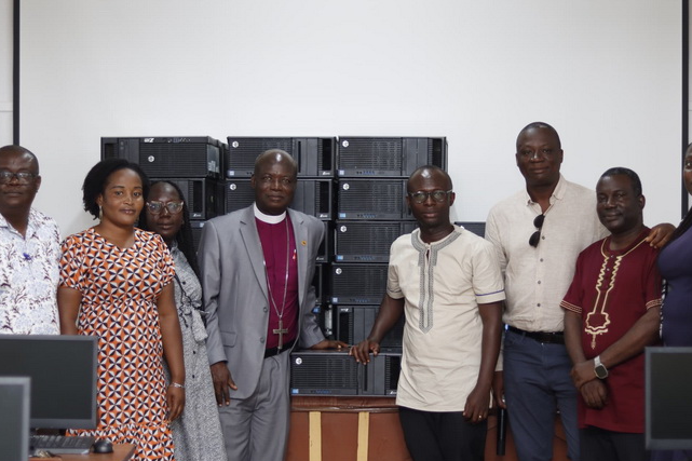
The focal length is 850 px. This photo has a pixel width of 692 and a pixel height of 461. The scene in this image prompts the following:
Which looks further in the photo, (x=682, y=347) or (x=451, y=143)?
(x=451, y=143)

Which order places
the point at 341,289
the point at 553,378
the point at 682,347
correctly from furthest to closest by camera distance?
the point at 341,289
the point at 553,378
the point at 682,347

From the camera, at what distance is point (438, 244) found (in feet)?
11.4

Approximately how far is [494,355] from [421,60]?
190 centimetres

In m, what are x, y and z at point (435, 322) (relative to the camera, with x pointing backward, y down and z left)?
(-3.43, 0.37, -0.36)

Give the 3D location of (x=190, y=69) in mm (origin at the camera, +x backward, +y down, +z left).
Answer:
(-4707, -878, 849)

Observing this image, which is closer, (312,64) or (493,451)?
(493,451)

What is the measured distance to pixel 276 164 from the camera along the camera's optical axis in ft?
11.7

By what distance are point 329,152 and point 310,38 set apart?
0.94 m

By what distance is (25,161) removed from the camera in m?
3.00

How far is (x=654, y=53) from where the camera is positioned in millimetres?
4593

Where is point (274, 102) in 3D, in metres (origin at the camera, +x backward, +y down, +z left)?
(-4.68, -0.70, 0.39)

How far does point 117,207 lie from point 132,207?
0.18 ft

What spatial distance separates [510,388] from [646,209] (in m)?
1.63

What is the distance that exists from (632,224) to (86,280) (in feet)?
6.56

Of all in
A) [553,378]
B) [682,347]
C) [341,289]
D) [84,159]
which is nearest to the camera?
[682,347]

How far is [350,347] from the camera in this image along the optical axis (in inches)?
153

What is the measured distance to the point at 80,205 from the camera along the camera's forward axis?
471 cm

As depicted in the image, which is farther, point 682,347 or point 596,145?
point 596,145

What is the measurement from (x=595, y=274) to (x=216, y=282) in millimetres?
1522

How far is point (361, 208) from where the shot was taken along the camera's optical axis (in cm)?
400

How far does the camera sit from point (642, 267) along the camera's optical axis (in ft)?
10.2

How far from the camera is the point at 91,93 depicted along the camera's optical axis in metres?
4.73
